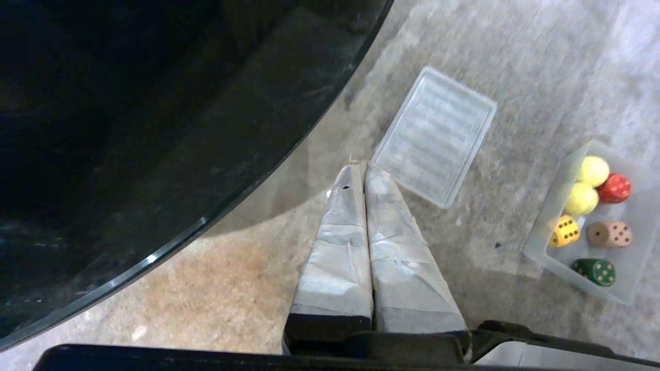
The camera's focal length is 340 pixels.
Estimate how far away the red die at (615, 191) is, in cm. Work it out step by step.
Physical size ≈ 5.3 cm
Edge pixels: (604, 181), (624, 200)
Size in pixels = √((624 - 604)² + (200 - 181)²) = 28 px
Depth = focal length · physical size / size in pixels = 340 · 5.3 / 28 = 64.4 cm
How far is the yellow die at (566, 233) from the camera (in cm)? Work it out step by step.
Physical size ≈ 6.0 cm
Edge pixels: (561, 246), (572, 218)
Size in pixels = √((572 - 561)² + (246 - 218)²) = 30 px
Depth = focal length · physical size / size in pixels = 340 · 6.0 / 30 = 68.0 cm
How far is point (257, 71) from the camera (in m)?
0.236
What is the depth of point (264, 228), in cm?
64.4
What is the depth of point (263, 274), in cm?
62.4
